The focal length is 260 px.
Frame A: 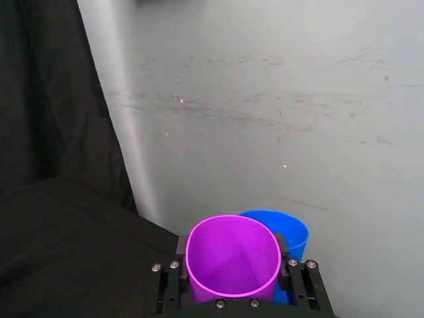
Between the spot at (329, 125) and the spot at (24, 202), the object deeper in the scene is the spot at (24, 202).
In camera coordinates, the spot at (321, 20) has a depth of 0.474 metres.
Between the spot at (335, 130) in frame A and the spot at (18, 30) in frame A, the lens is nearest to the spot at (335, 130) in frame A.
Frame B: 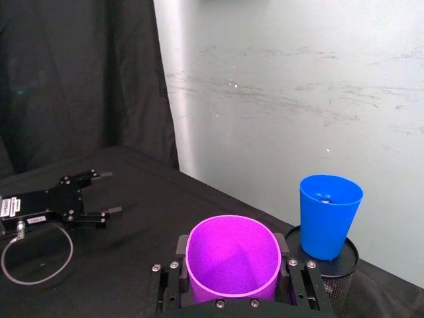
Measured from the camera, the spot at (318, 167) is 0.737 metres away.
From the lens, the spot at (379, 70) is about 0.560 metres away.
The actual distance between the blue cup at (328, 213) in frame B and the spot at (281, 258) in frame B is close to 0.137 metres.
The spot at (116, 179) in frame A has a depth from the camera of 0.920 metres.
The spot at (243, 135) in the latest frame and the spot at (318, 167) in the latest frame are 0.272 metres apart.
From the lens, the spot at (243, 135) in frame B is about 0.894 metres away.
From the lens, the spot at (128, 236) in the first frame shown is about 0.496 metres away.
